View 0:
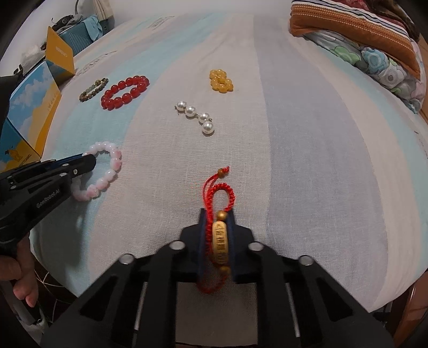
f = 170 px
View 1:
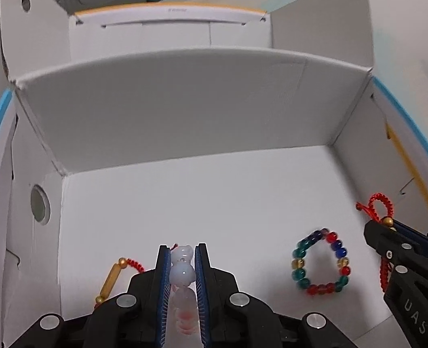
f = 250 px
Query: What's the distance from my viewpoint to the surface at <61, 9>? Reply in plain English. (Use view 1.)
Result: Somewhere near 24.7cm.
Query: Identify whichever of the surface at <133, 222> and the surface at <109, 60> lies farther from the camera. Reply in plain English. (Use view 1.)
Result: The surface at <133, 222> lies farther out.
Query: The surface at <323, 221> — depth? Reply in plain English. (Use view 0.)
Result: Close to 10.9cm.
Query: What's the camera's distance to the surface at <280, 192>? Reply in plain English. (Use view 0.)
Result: Its depth is about 12.2cm.
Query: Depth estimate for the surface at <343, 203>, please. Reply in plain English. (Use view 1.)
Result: 25.0cm or so.
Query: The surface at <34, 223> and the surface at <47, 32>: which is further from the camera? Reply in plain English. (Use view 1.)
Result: The farther one is the surface at <47, 32>.
